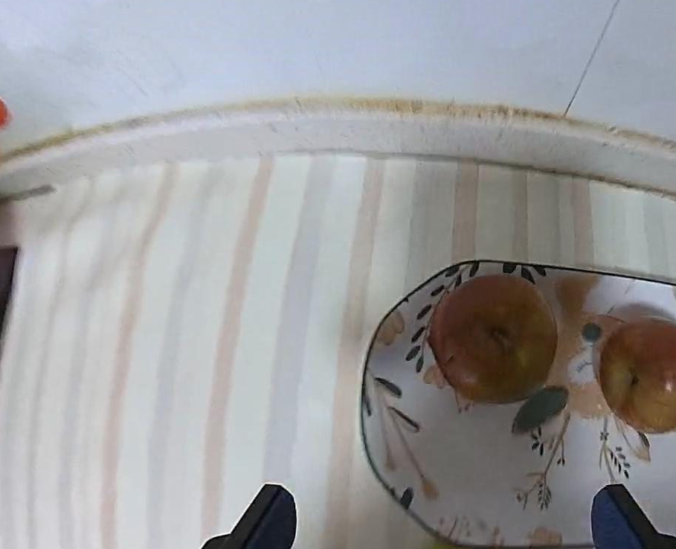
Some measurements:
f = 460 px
What is the depth value of pixel <540, 471>?
21.9 cm.
Depth comparison between pixel <256, 118> and pixel <587, 68>: which is farther?
Pixel <256, 118>.
Depth estimate for pixel <288, 234>, please.
30.5 cm.
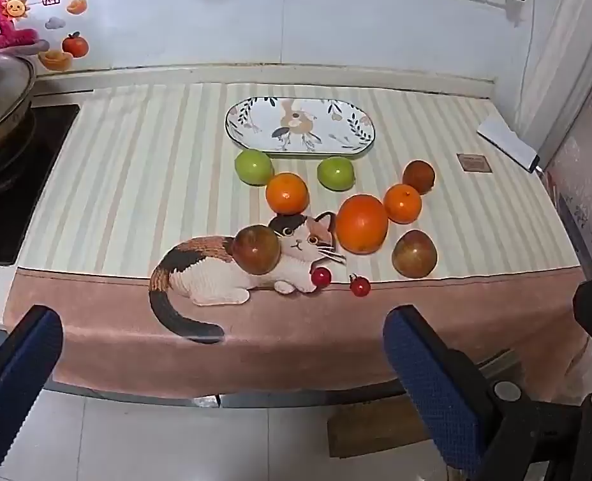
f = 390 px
What is the depth value of pixel <281, 354>?
51.4 cm.
Depth estimate for pixel <55, 160>, please.
61.7 cm.
